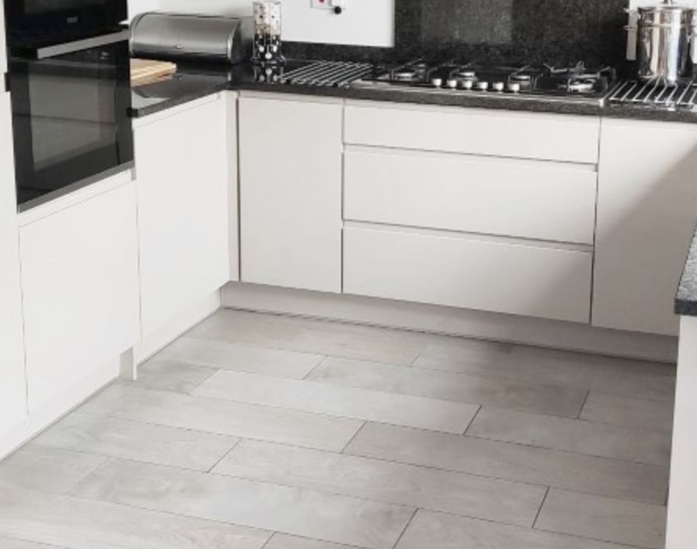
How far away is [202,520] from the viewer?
10.1 feet

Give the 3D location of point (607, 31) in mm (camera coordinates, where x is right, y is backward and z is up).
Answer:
(919, -4265, 859)

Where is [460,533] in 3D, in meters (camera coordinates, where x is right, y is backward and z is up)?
(0.27, -3.04, -0.63)

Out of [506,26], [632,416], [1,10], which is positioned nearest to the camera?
[1,10]

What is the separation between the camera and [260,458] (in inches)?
134

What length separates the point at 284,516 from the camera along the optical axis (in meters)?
3.11

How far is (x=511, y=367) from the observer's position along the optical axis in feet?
13.4

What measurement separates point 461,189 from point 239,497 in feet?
4.61

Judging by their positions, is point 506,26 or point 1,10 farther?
point 506,26

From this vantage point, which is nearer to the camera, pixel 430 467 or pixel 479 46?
pixel 430 467

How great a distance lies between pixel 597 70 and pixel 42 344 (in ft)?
7.07

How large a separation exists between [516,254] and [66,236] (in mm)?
1512

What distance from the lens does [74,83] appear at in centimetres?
335

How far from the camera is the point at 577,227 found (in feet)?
13.1

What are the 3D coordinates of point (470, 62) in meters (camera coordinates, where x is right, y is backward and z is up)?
(0.45, -4.47, 0.79)

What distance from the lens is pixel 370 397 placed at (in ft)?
12.5

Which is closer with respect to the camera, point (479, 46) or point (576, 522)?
point (576, 522)

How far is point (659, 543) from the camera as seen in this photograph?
2983mm

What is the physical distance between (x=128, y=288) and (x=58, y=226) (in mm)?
459

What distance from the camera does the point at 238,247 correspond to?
446cm

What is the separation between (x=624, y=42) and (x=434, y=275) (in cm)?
107

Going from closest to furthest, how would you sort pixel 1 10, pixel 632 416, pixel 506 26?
pixel 1 10 < pixel 632 416 < pixel 506 26

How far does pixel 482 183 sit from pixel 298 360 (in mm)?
849
